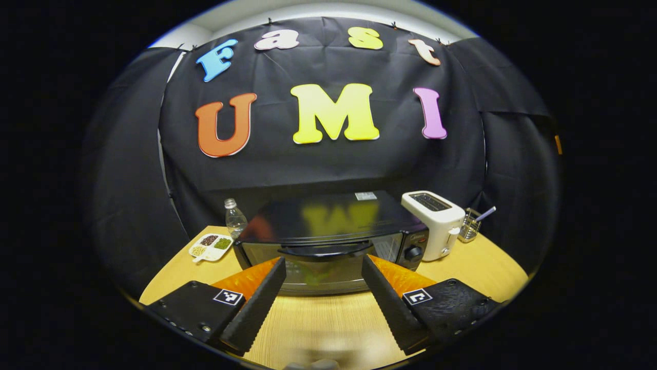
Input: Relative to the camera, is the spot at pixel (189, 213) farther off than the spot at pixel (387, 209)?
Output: Yes.
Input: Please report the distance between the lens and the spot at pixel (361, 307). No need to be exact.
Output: 240 millimetres.
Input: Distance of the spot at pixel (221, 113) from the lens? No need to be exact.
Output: 510 millimetres.
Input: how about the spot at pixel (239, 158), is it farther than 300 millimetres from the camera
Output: Yes.
